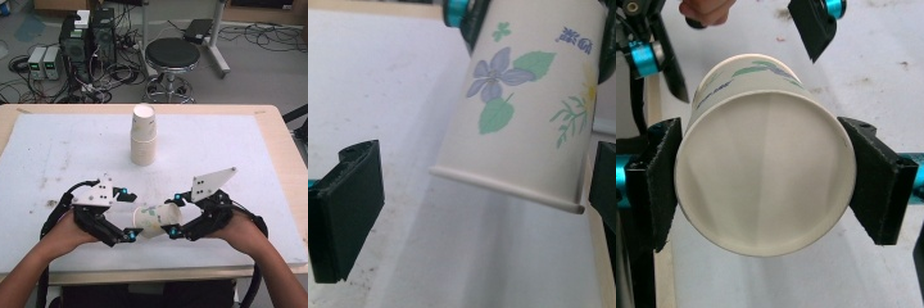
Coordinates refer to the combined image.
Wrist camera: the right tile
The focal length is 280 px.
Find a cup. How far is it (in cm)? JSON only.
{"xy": [766, 167], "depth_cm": 8.3}
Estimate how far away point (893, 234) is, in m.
0.079
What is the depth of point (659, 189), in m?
0.079
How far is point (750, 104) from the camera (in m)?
0.078
